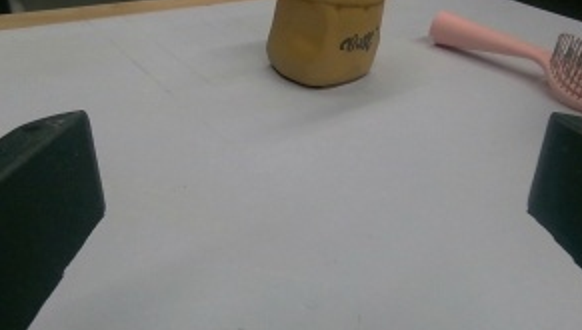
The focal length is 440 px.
Question: What's the distance from my viewpoint to point (x=295, y=13) (centimetres)? Round it.
Answer: 29

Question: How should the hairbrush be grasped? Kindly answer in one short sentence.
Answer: It should be grasped by its handle, keeping clear of the bristles.

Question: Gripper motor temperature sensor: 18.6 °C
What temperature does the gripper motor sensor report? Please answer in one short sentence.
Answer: The gripper motor sensor reports a temperature of 18.6 °C.

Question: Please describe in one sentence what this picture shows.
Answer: Two dark gripper fingers frame a pale tabletop on which a yellowish-tan object with dark writing and a pink hairbrush are placed.

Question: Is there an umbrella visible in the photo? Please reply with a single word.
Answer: No

Question: Which is nearer to the camera, would you say: point (x=239, y=37) or the point seen at (x=329, y=21)?
Answer: point seen at (x=329, y=21)

